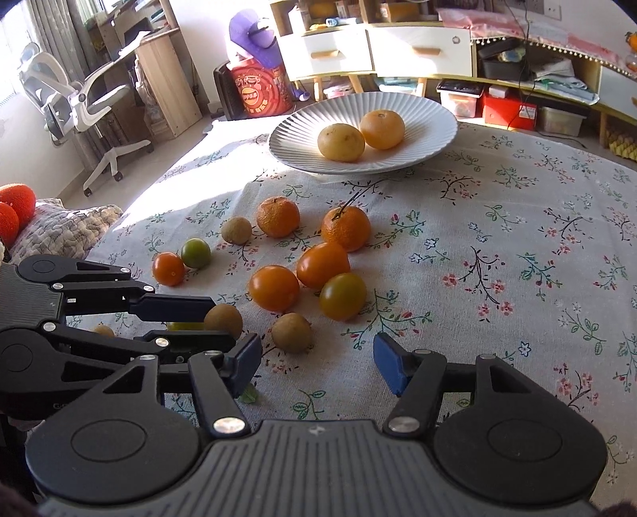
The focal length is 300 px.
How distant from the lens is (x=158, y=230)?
0.306 metres

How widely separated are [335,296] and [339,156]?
169 mm

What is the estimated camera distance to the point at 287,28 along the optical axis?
3.049 ft

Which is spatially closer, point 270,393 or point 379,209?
point 270,393

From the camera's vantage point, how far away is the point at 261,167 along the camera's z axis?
0.328 metres

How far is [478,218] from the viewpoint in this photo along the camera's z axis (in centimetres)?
21.9

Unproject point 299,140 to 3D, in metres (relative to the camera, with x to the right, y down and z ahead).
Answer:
(-0.018, -0.152, 0.322)

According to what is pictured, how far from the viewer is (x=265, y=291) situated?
0.645 feet

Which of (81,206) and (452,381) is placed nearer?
(452,381)

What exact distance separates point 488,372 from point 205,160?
44.0 centimetres

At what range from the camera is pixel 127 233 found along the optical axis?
1.048ft

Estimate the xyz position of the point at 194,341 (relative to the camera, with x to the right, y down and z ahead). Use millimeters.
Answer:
(-65, 38, 149)

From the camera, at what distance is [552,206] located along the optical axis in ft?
0.684

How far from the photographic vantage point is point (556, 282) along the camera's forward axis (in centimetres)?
16.3

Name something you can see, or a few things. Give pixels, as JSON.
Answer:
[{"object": "office chair", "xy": [79, 99]}]

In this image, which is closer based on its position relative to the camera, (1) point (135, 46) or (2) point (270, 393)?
(2) point (270, 393)

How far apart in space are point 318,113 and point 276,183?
13.1 centimetres

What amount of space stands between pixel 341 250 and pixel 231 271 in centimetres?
10.0
